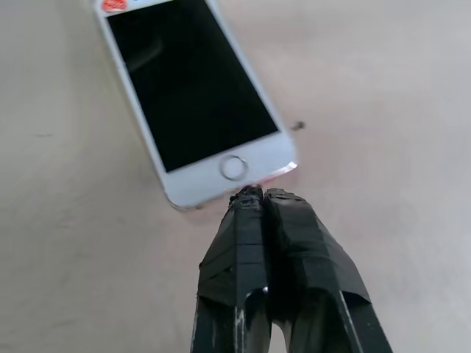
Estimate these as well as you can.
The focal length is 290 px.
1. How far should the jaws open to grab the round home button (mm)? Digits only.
12
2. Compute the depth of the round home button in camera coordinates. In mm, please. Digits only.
128
